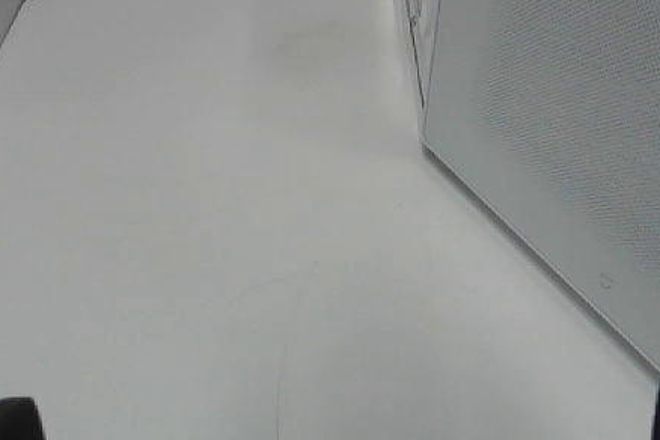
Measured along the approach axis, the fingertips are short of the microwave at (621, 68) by 0.25 m.
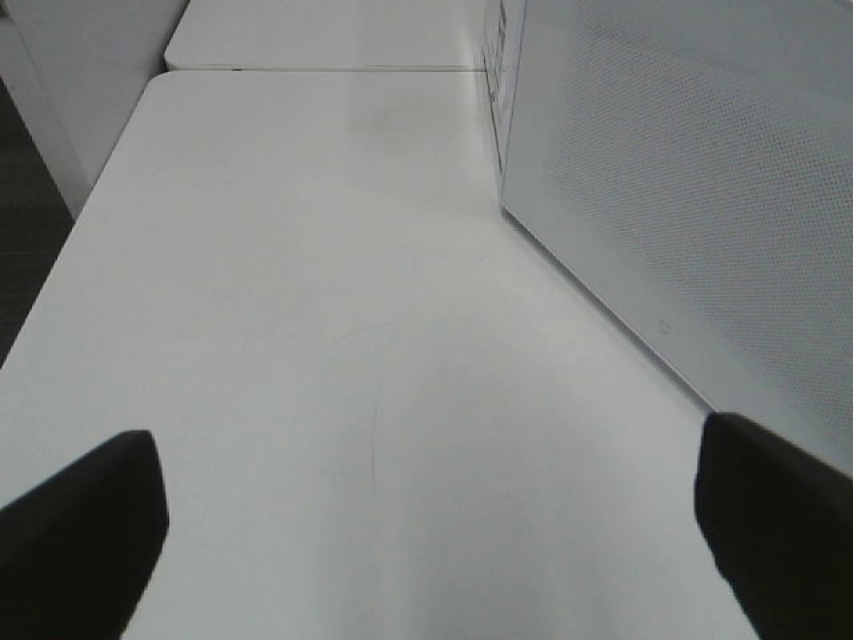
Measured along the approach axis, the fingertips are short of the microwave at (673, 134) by 0.26 m.
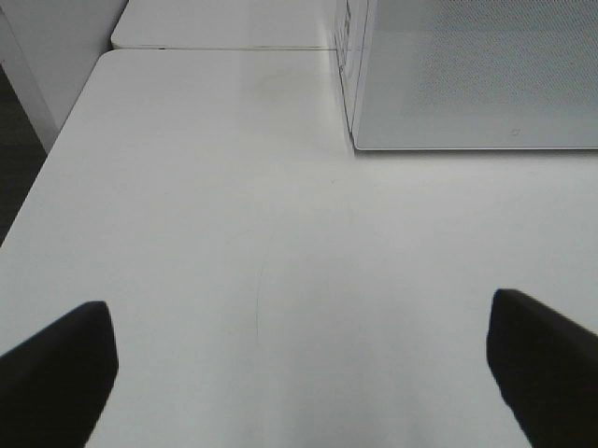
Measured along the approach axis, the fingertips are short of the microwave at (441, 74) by 0.37 m.
